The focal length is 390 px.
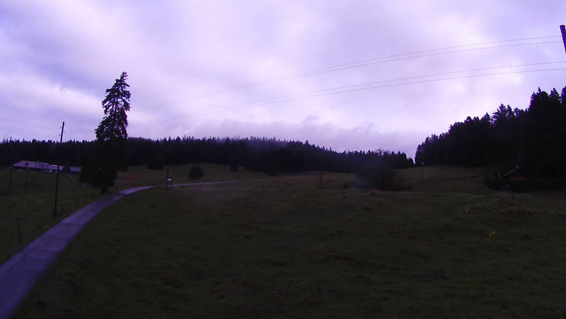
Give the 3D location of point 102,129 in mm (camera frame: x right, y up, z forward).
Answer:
(-24558, 4129, 52985)

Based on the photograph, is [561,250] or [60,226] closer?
[561,250]

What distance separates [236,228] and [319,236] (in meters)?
7.71

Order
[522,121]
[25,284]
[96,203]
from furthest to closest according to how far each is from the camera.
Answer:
1. [522,121]
2. [96,203]
3. [25,284]

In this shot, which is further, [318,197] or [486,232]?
[318,197]

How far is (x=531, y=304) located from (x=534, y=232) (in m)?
15.9

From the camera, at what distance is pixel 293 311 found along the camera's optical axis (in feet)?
64.2

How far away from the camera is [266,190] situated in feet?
174

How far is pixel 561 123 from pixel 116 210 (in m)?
65.7

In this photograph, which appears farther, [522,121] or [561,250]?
[522,121]

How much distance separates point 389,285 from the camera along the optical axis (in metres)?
22.6

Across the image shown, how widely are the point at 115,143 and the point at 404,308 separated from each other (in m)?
45.2

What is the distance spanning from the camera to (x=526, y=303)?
18.8 m

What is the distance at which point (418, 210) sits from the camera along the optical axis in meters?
39.0

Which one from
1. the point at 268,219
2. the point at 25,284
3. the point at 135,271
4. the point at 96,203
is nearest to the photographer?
the point at 25,284

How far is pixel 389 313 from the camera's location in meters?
18.7

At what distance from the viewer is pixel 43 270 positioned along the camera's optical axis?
868 inches

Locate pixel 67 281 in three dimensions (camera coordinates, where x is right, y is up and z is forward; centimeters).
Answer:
(-1186, -669, 2140)

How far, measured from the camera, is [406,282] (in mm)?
23050

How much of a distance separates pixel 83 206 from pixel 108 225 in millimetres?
11070

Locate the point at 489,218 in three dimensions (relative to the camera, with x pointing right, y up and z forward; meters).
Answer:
(18.74, -5.31, 35.27)

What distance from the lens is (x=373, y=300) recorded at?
2040cm

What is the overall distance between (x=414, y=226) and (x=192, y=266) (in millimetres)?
19188
